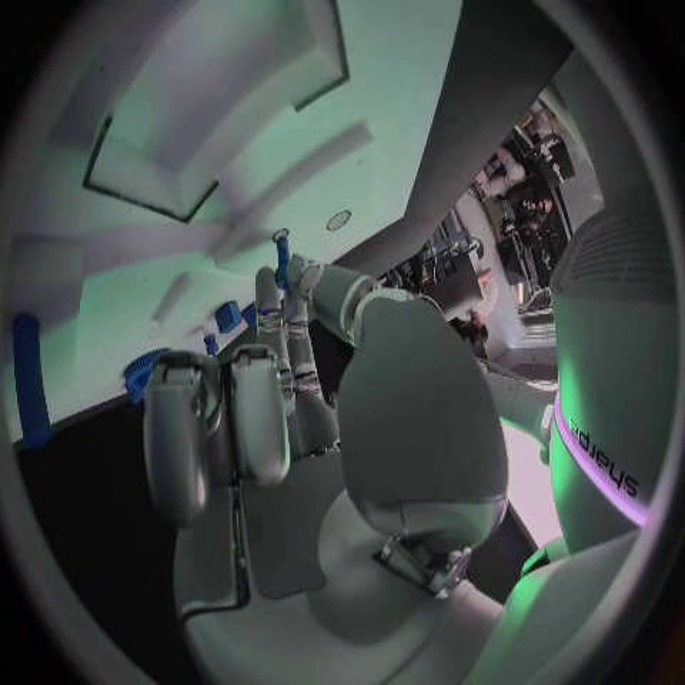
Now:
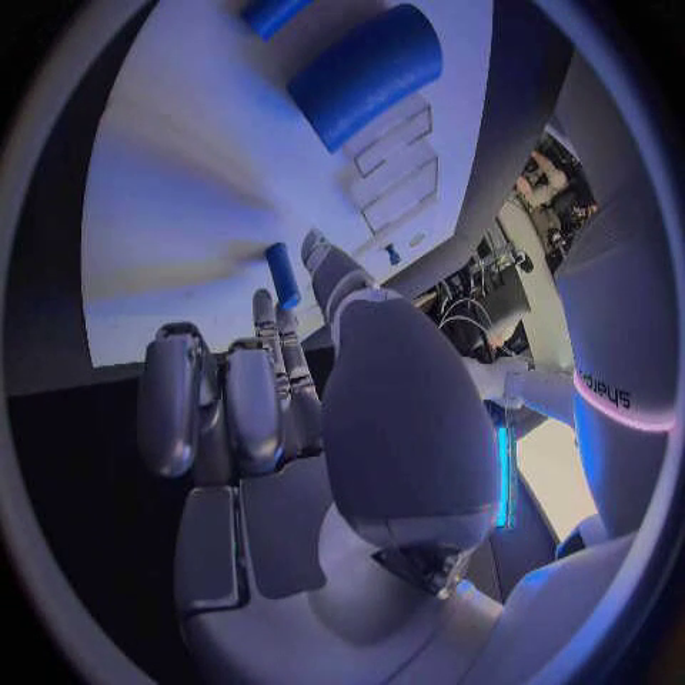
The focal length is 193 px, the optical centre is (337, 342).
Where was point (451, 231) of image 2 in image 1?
[400, 215]
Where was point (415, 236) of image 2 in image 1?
[337, 214]
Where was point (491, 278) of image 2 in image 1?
[443, 265]
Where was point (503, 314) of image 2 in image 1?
[454, 302]
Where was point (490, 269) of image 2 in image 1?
[442, 255]
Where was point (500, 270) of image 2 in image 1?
[452, 257]
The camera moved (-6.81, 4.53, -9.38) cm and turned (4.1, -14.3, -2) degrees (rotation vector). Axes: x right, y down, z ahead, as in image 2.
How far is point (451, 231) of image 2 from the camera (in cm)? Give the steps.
Same point in image 1: (400, 215)
Lens distortion: too large to triangulate
Depth by eye ~ 28.7 cm
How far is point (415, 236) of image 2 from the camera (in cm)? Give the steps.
Same point in image 1: (337, 214)
Lens distortion: too large to triangulate
Depth by eye ~ 23.2 cm
